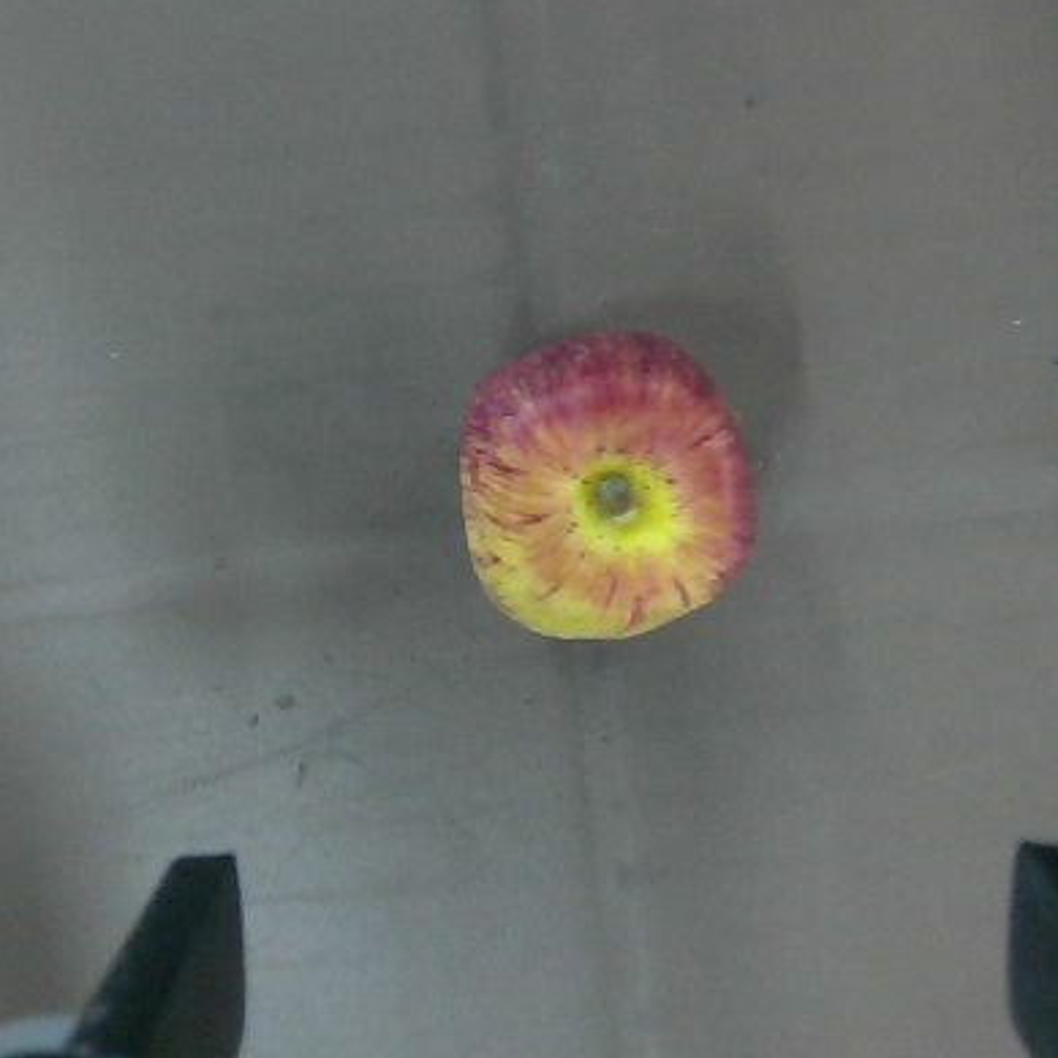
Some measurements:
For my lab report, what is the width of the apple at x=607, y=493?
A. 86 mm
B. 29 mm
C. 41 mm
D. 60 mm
D

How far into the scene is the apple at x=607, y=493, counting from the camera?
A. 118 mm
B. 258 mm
B

